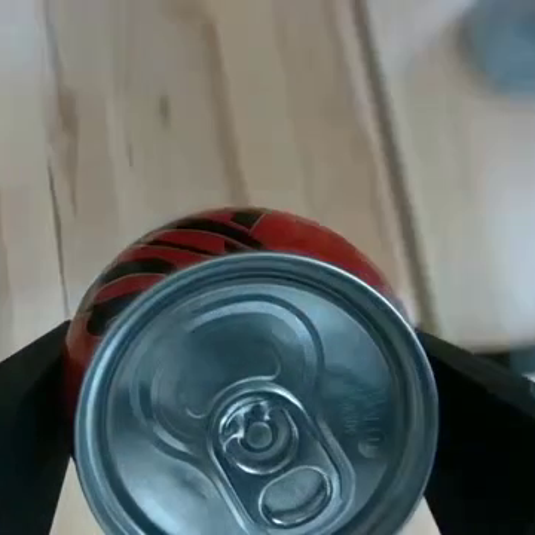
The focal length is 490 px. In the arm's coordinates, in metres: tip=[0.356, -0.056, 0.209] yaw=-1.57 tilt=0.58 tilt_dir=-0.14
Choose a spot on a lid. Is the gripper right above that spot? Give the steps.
Lid: pixel (257, 415)
Where the gripper would land: (244, 346)
Gap right in the picture: about -0.005 m, ignoring height (the point only appears right of the landing spot because of the viewpoint)
Gap up in the picture: about -0.012 m
Picture right, in the arm's axes = (cos(yaw), sin(yaw)) = (cos(-1.57), sin(-1.57)) = (0.001, -1.000)
Picture up, in the arm's axes = (-sin(yaw), cos(yaw)) = (1.000, 0.001)
Move = gap right * picture right + gap up * picture up = -0.005 * (0.001, -1.000) + (-0.012) * (1.000, 0.001) = (-0.012, 0.005) m
Goal = tip + move = (0.356, -0.056) + (-0.012, 0.005) = (0.344, -0.051) m
Length of the move = sqrt((-0.012)^2 + 0.005^2) = 0.013 m
Lined up (within 0.02 m)? 0.013 < 0.02, so yes
